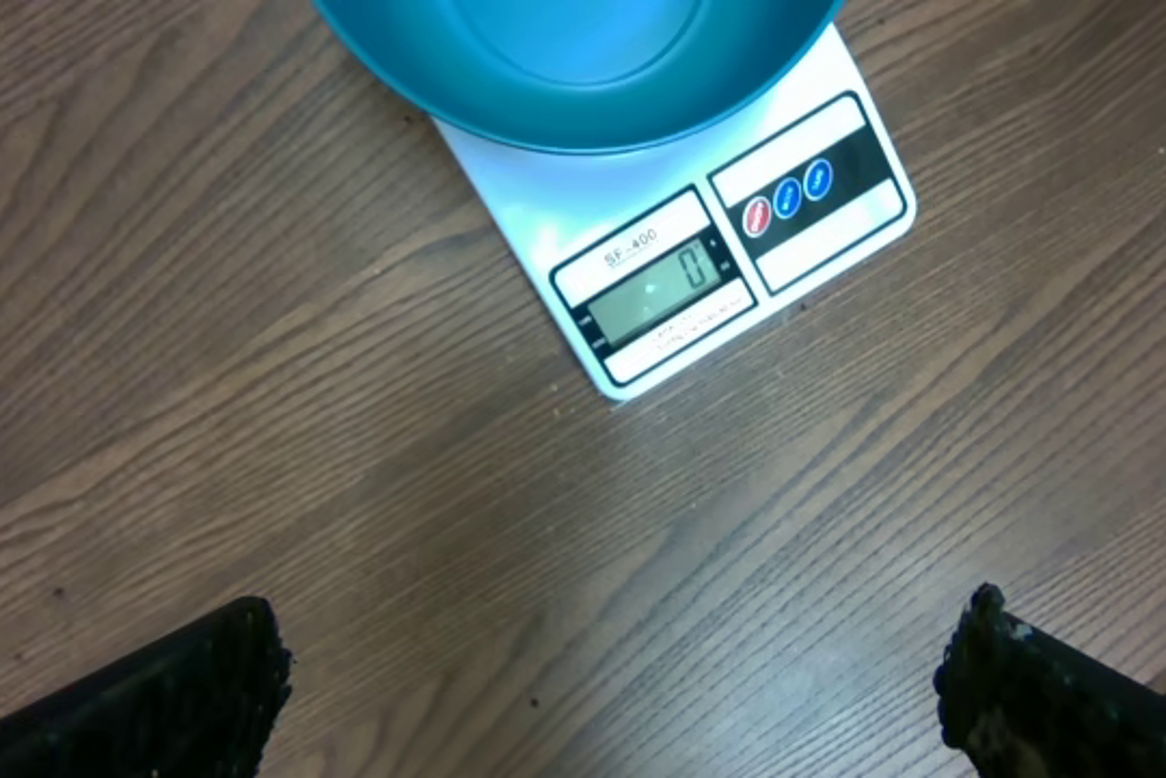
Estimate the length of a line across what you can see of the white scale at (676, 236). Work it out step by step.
True span ≈ 15.1 cm
Edges: (525, 268), (857, 69)
Span in the image = √((857 − 525)² + (268 − 69)²) = 387 px
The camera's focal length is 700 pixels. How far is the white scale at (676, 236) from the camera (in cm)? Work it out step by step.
Depth = focal length × true span / span in the image = 700 × 15.1 / 387 = 27.3 cm
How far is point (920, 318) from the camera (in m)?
0.308
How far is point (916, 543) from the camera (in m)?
0.319
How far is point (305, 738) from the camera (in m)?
0.309
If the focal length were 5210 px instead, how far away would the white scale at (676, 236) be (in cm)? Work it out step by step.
Depth = focal length × true span / span in the image = 5210 × 15.1 / 387 = 203.3 cm
